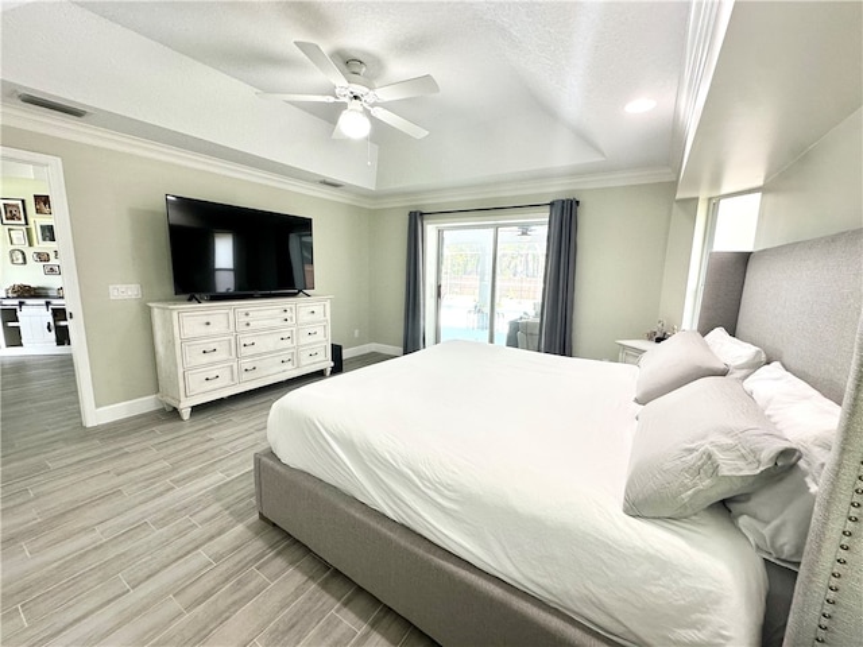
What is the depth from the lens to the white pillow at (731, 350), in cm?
175.7
